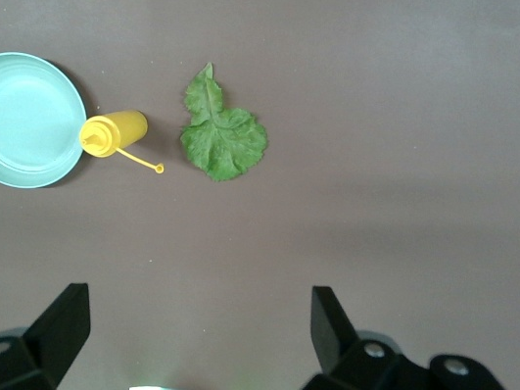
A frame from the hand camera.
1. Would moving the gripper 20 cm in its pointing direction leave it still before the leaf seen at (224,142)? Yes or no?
Yes.
